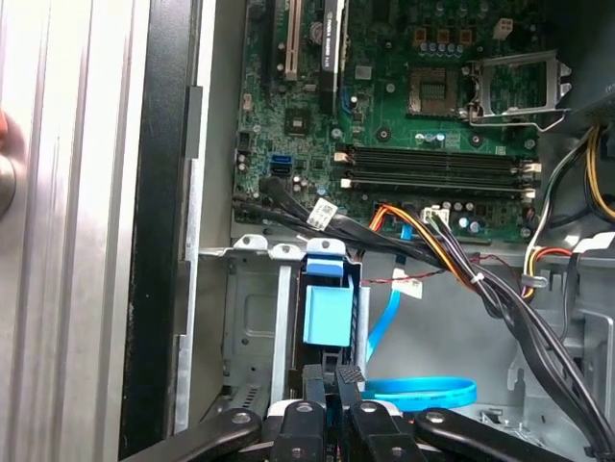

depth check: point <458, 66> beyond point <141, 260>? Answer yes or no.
yes

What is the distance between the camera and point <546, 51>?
286 mm, roughly.

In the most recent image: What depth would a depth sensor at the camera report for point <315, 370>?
153 mm, roughly.

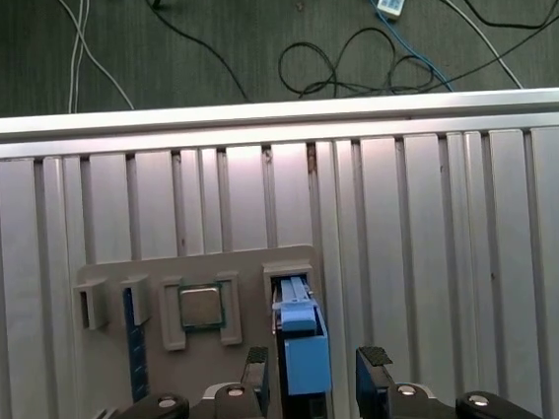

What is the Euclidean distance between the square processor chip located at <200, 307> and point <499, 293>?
It's about 268 mm.

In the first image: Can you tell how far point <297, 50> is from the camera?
The camera is 302 mm from point <297, 50>.

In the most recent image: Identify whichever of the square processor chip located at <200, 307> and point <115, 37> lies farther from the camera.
Point <115, 37> lies farther out.

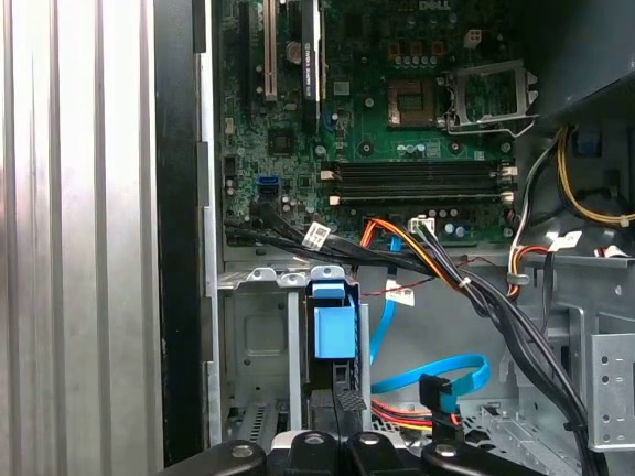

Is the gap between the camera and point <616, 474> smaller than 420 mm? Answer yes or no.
yes

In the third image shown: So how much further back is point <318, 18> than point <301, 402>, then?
That's about 69 mm.

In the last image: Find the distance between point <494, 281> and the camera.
Estimated at 378 mm.

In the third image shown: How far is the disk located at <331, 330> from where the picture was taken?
226 mm.

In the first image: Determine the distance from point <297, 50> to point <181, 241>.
The distance is about 210 mm.

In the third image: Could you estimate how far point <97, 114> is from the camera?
I'd say 381 mm.

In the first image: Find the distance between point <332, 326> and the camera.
Estimated at 172 mm.

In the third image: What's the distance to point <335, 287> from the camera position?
About 230 mm from the camera.

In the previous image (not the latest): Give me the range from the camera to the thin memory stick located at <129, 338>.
Around 309 mm.

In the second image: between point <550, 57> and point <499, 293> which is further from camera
Point <550, 57>, by depth.

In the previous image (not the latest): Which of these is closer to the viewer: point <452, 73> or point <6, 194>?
Point <6, 194> is closest.

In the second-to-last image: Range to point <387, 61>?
1202 mm, roughly.

